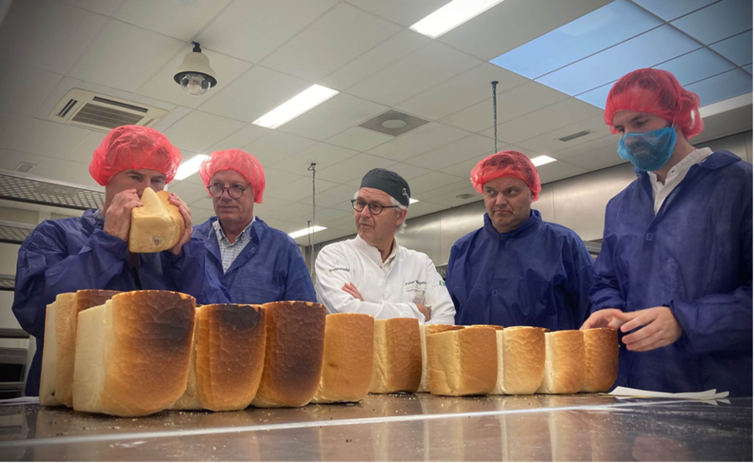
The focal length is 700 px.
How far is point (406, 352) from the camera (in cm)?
167.0
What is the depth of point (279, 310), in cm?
132.5
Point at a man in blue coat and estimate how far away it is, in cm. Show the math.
Location: (108, 241)
Edge pixels: (26, 394), (180, 155)
Size in pixels = √((180 − 26)² + (394 − 155)²) = 284 px
Actual size ≈ 73.2 cm
Depth = focal length × actual size ÷ size in pixels = 700 × 73.2 ÷ 284 = 180.4 cm
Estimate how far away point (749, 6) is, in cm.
103.6
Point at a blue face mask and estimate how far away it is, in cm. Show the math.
Location: (648, 148)
Edge pixels: (617, 153), (675, 142)
Size in pixels = √((675 − 617)² + (153 − 142)²) = 59 px
Actual size ≈ 12.6 cm
Depth = focal length × actual size ÷ size in pixels = 700 × 12.6 ÷ 59 = 149.5 cm
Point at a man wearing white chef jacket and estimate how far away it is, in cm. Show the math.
Location: (381, 261)
Edge pixels: (361, 181), (397, 317)
Size in pixels = √((397 − 361)² + (317 − 181)²) = 141 px
Actual size ≈ 53.1 cm
Depth = focal length × actual size ÷ size in pixels = 700 × 53.1 ÷ 141 = 263.6 cm
